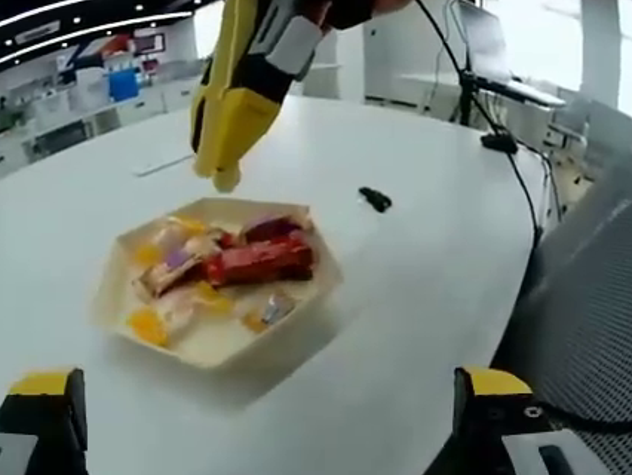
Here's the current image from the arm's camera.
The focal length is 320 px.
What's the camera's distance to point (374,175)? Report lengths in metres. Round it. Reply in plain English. Depth: 0.47m.
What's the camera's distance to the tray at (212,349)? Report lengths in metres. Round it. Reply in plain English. Depth: 0.20m.
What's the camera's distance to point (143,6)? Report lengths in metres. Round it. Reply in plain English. Depth: 4.42m.
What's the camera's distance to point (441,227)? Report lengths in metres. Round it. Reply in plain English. Depth: 0.35m.
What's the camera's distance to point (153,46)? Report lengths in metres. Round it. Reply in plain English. Depth: 3.87m.
